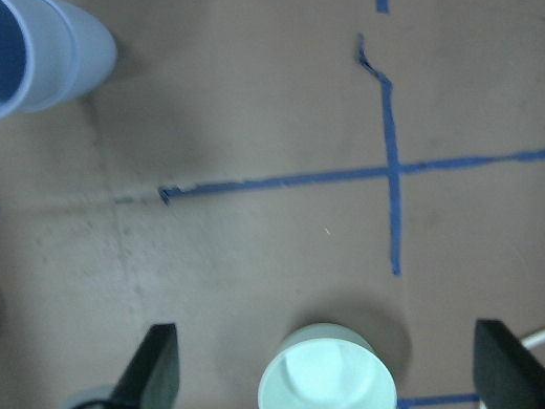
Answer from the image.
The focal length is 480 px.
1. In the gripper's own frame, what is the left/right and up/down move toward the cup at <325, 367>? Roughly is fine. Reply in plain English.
The alignment correction needed for the cup at <325, 367> in the gripper frame is 2 cm right and 17 cm down.
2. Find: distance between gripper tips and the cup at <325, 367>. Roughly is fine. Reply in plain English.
Measured at the fingertips, my distance to the cup at <325, 367> is 33 cm.
